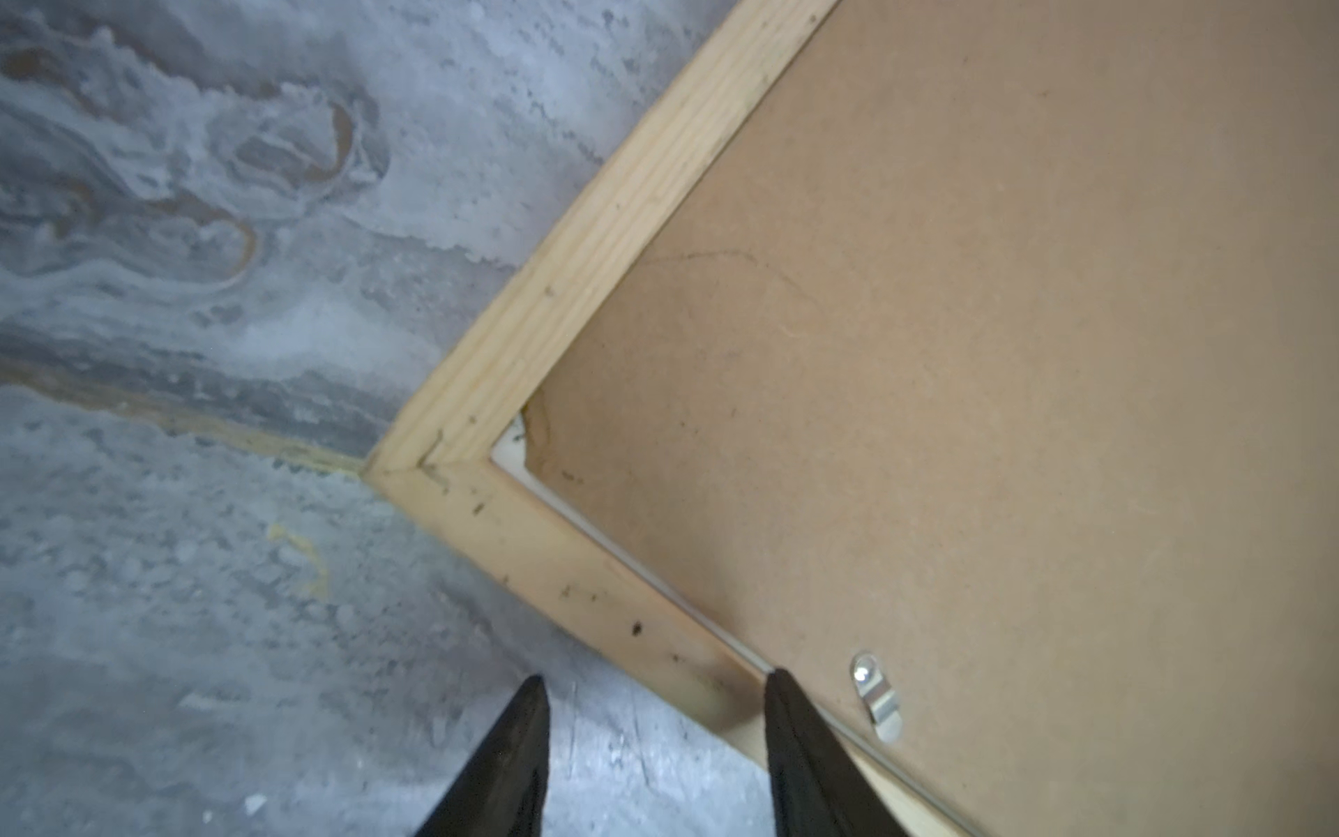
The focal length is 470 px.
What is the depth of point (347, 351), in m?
0.093
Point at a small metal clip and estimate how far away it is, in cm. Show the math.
Pixel: (876, 692)
Opposite edges: (859, 653), (897, 737)
Size in the image = √((897 − 859)² + (737 − 653)²) = 92 px
Actual size ≈ 2.5 cm
Depth = focal length × actual size ÷ size in the image = 470 × 2.5 ÷ 92 = 12.8 cm
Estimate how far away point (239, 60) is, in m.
0.086
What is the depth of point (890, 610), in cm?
12.3
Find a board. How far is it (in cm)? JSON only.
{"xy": [941, 402], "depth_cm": 12.5}
